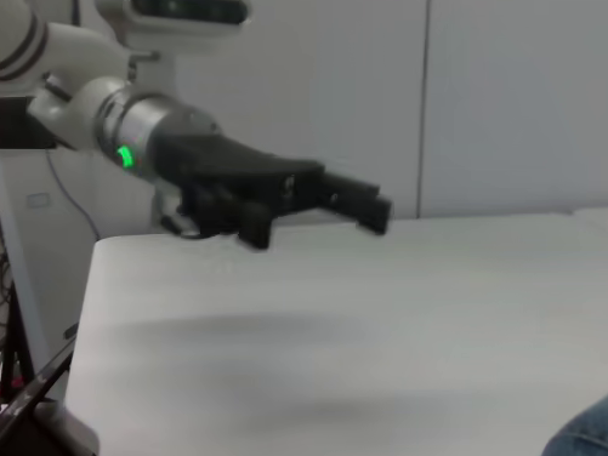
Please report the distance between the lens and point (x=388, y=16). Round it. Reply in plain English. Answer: That's 80 centimeters.
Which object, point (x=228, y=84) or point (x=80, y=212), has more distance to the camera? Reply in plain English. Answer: That would be point (x=80, y=212).
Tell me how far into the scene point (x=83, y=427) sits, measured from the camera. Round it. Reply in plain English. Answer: 45 centimeters, roughly.
